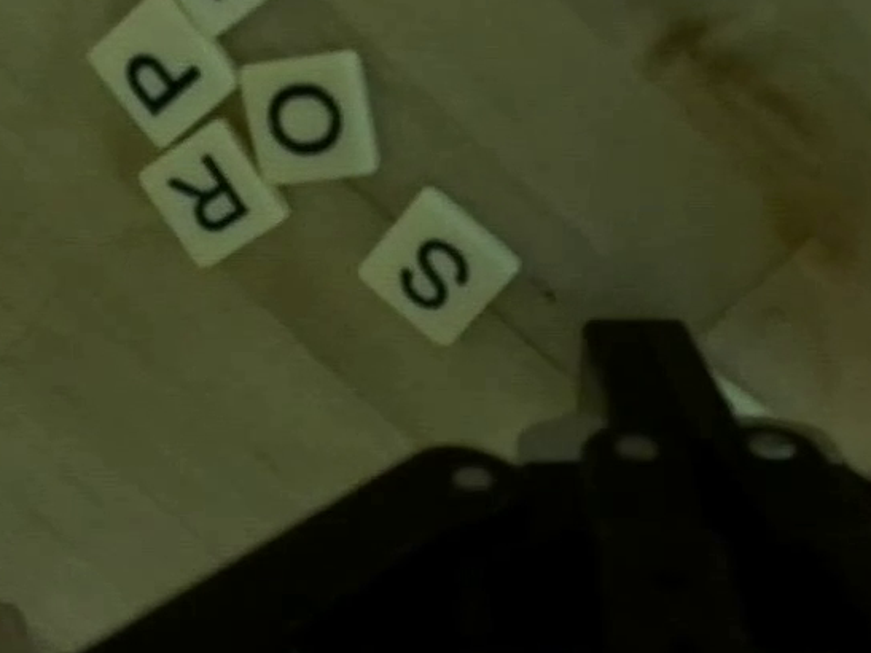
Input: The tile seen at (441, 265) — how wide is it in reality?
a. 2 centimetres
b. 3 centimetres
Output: a.
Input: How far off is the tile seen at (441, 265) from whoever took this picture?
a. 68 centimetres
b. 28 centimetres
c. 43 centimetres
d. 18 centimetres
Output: d.
